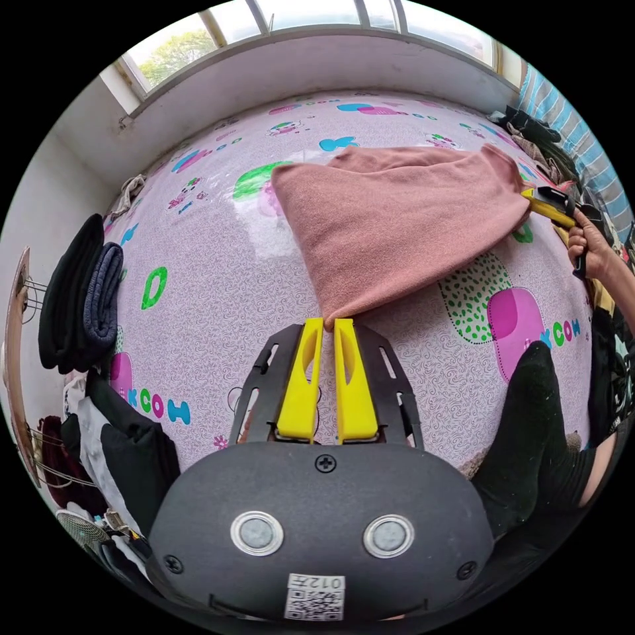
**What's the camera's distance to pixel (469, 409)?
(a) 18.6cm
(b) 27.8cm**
a

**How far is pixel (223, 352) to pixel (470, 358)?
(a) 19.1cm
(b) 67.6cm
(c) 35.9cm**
c

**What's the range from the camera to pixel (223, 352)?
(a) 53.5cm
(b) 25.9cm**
b

